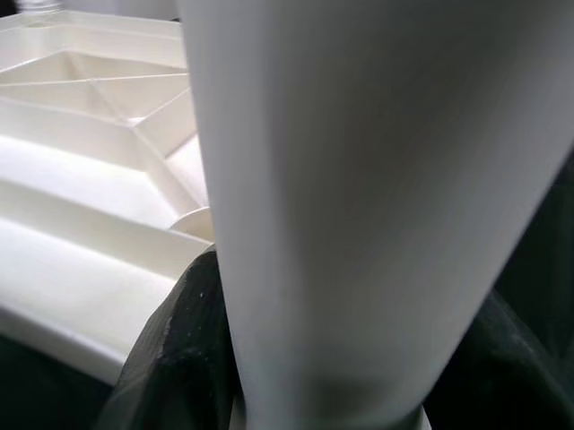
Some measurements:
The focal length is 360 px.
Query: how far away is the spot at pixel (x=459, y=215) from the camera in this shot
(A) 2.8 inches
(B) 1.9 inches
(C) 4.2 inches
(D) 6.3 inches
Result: B
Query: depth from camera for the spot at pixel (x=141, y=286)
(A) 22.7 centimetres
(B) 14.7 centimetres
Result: B
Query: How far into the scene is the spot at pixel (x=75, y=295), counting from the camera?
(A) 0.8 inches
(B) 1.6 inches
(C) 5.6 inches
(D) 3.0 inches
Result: C
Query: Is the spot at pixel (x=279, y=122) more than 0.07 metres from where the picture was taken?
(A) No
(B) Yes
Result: A
